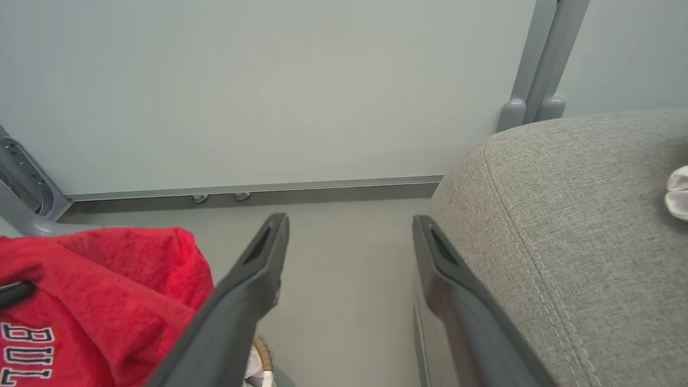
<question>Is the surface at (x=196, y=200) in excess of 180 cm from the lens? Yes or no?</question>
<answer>No</answer>
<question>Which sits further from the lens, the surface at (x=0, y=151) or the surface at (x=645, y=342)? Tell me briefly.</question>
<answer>The more distant is the surface at (x=0, y=151).</answer>
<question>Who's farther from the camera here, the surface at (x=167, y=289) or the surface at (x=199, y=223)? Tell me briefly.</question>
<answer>I think the surface at (x=199, y=223).</answer>
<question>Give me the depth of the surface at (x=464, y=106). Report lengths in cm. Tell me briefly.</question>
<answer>Roughly 53.8 cm from the viewpoint.</answer>
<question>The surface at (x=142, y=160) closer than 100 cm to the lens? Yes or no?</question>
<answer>Yes</answer>
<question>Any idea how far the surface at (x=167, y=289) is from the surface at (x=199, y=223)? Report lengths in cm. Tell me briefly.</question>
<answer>Looks like 46.0 cm.</answer>
